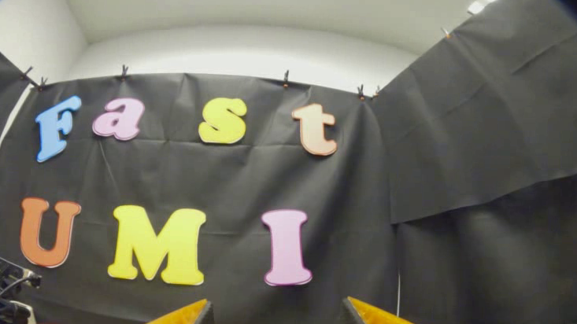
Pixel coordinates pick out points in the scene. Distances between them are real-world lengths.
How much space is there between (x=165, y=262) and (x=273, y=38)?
5.978ft

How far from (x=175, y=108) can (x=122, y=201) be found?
47.7 centimetres

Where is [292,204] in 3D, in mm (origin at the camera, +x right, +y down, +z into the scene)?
(15, 169, 883)

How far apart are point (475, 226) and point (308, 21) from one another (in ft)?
6.683

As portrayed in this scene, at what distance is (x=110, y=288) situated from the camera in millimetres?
594

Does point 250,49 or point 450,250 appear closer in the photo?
point 450,250

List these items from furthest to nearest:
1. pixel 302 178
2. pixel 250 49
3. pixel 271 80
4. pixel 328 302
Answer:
1. pixel 250 49
2. pixel 271 80
3. pixel 302 178
4. pixel 328 302

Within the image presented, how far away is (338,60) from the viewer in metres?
1.728

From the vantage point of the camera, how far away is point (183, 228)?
0.764 metres

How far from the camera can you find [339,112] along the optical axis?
112.2 cm

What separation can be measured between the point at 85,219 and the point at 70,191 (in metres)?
0.152

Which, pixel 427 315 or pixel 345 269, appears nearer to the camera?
pixel 427 315

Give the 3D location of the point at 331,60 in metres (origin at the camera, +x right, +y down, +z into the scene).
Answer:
(0.322, -0.863, 1.711)

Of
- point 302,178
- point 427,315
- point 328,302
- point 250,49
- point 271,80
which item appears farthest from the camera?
point 250,49

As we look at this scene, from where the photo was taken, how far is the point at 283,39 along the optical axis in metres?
1.747

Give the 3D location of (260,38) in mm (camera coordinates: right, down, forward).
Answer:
(-185, -1088, 1710)

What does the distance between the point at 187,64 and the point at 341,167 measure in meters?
1.031

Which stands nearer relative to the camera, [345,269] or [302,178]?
[345,269]

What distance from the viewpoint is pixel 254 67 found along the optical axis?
49.15 inches

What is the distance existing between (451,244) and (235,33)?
6.540 feet

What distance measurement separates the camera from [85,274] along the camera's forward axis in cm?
58.3

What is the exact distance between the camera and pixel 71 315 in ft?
1.568

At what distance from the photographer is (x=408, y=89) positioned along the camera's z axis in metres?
0.944
